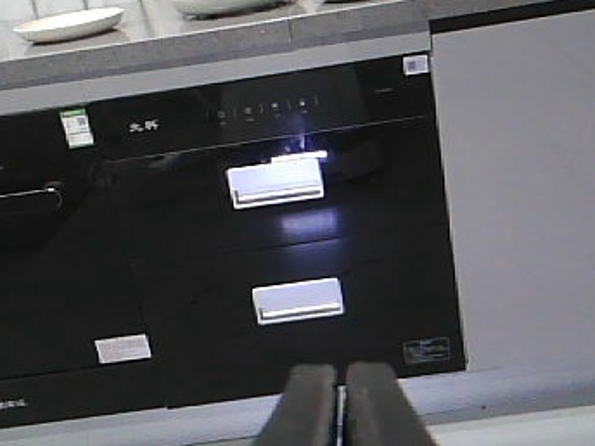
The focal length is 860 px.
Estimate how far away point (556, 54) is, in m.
1.413
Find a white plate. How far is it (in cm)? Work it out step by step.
Location: (71, 25)
Edges: (20, 35), (122, 16)
Size in pixels = √((122 − 20)² + (35 − 16)²) = 104 px
Real size ≈ 17.7 cm
Distance from the camera = focal length × real size / size in pixels = 860 × 17.7 / 104 = 146.4 cm
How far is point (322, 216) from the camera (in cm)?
153.2
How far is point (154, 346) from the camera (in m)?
1.634
